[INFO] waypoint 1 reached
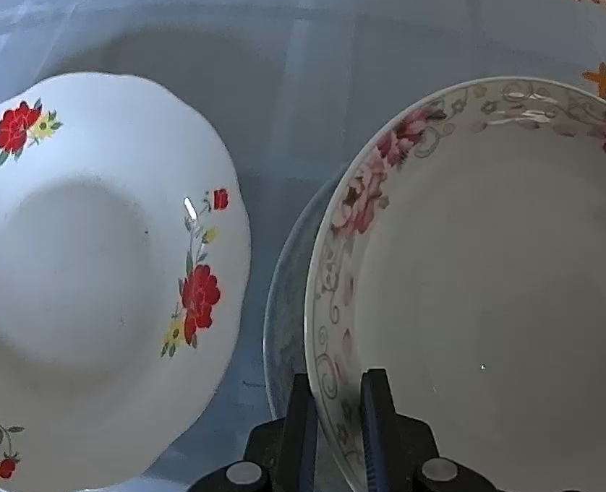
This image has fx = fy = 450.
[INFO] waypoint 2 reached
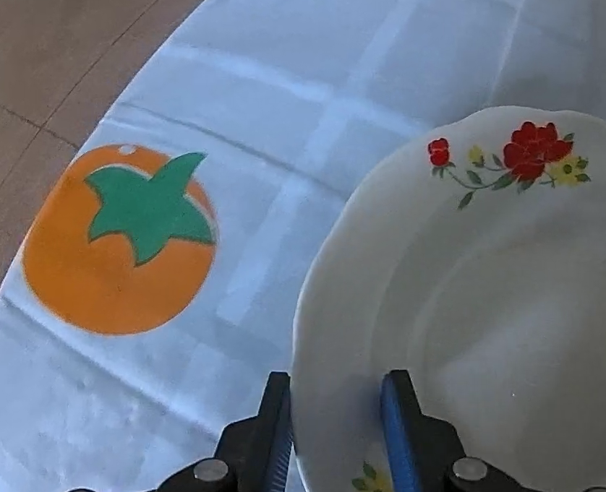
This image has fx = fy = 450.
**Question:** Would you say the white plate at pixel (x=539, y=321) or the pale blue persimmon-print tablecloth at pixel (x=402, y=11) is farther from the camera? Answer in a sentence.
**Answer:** The pale blue persimmon-print tablecloth lies farther out.

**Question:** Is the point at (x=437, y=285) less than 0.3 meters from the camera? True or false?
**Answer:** True.

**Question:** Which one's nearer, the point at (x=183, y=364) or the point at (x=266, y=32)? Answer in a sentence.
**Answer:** The point at (x=183, y=364) is in front.

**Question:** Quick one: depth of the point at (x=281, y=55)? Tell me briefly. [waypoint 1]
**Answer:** Depth: 0.220 meters.

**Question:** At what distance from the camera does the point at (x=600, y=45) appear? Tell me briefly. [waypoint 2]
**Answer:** Somewhere near 0.193 meters.

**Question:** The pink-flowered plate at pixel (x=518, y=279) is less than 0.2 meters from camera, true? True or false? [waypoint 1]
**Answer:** True.

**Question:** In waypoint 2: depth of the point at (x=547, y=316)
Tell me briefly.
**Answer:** Somewhere near 0.140 meters.

